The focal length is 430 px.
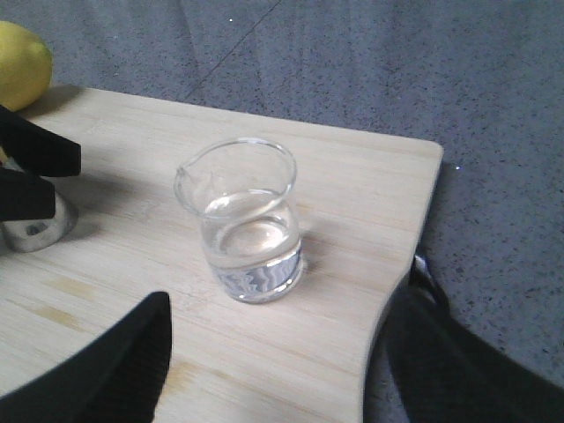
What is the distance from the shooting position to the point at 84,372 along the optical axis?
0.075 meters

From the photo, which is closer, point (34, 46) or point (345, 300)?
point (345, 300)

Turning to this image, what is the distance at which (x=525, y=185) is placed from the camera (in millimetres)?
256

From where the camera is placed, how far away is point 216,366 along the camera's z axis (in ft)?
0.568

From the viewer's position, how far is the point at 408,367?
101 millimetres

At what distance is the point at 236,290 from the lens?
189 mm

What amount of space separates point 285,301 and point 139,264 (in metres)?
0.078

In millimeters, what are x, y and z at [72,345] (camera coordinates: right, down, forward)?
(-91, 61, 187)

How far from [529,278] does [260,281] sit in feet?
0.430

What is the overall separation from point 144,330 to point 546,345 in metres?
0.173

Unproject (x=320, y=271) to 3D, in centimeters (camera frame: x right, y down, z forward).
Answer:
(1.6, 3.3, 20.2)

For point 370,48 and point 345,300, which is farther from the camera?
point 370,48

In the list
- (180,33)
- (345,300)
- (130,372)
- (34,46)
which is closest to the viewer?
(130,372)

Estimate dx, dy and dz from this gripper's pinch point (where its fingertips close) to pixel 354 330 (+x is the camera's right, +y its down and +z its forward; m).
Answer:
(0.028, 0.021, 0.061)

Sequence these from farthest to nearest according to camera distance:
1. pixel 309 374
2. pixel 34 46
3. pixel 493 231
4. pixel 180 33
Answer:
pixel 180 33 → pixel 34 46 → pixel 493 231 → pixel 309 374

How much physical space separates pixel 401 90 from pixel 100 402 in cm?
32.7

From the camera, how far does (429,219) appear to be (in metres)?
0.243

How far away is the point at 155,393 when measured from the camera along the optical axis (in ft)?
0.323

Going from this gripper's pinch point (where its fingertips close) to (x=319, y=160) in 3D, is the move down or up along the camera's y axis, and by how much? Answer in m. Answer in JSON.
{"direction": "up", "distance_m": 0.057}

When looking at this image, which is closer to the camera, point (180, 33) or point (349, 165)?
point (349, 165)

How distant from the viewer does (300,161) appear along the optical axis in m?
0.265

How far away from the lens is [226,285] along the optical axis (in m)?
0.190

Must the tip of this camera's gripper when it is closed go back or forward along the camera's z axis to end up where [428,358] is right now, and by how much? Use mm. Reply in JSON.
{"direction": "back", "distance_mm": 28}

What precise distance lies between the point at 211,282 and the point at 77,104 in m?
0.225

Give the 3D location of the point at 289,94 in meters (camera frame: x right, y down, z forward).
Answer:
(0.003, -0.090, 0.361)

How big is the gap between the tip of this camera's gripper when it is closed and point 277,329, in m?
0.069

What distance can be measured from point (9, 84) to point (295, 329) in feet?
0.926
